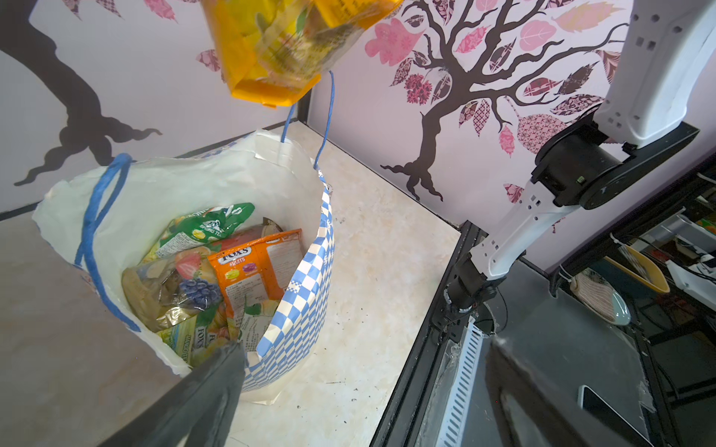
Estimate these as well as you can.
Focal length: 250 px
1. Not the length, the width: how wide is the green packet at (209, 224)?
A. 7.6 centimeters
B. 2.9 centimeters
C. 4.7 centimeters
C
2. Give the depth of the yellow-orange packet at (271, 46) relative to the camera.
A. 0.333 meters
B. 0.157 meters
B
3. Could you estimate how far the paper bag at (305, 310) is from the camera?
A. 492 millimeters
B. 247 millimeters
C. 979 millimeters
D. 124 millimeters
B
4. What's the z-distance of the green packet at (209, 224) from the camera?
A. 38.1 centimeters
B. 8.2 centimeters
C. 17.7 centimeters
A
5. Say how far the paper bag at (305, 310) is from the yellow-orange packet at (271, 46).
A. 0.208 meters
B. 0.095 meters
A
